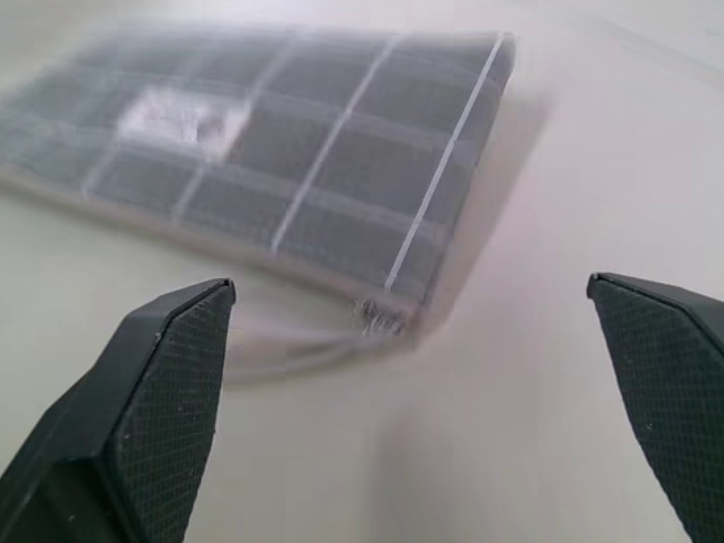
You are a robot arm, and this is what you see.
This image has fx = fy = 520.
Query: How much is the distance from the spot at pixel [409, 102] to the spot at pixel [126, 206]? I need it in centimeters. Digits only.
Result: 11.1
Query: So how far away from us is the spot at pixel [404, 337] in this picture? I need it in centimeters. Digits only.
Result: 15.3
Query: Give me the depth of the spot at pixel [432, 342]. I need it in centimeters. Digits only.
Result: 15.2
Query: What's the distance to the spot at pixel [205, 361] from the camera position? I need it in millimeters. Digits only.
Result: 85
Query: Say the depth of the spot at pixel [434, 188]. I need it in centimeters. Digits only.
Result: 17.4
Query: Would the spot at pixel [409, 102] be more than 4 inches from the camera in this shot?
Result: yes
